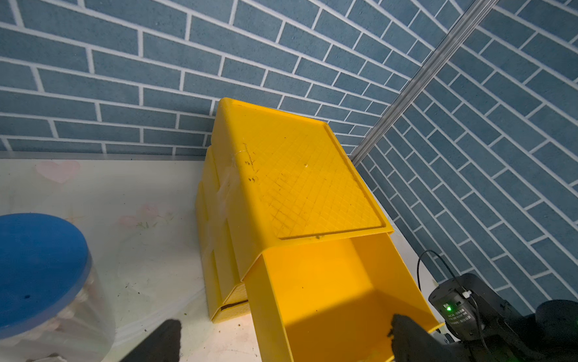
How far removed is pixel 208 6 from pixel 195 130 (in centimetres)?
22.2

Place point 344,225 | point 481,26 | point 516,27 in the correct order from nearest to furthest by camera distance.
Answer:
point 344,225
point 516,27
point 481,26

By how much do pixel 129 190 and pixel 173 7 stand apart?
11.15 inches

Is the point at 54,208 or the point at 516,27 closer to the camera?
the point at 54,208

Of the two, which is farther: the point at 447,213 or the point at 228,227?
the point at 447,213

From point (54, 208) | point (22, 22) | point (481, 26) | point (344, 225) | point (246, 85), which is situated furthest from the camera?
point (481, 26)

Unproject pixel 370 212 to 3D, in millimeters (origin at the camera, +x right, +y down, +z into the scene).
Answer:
(104, 39, 285)

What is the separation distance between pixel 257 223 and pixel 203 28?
1.073ft

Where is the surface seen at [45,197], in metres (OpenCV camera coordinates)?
(-0.370, 0.023, 0.327)

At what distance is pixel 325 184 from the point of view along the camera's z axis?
0.912ft

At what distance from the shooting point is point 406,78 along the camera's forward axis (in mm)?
689

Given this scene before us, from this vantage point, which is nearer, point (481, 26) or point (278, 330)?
point (278, 330)

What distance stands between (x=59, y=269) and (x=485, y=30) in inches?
34.33

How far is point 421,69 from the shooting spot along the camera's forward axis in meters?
0.682

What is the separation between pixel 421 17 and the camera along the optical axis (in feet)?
1.790

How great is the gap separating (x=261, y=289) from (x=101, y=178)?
377 mm

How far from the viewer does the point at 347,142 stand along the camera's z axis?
2.679ft

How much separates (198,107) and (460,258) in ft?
2.581

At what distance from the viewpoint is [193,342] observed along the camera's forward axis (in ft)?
0.963

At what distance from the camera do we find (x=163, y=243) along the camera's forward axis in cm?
36.2

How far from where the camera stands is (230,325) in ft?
1.075

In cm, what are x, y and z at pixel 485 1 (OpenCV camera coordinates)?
(47.0, -39.9, 56.3)

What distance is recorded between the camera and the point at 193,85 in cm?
41.9
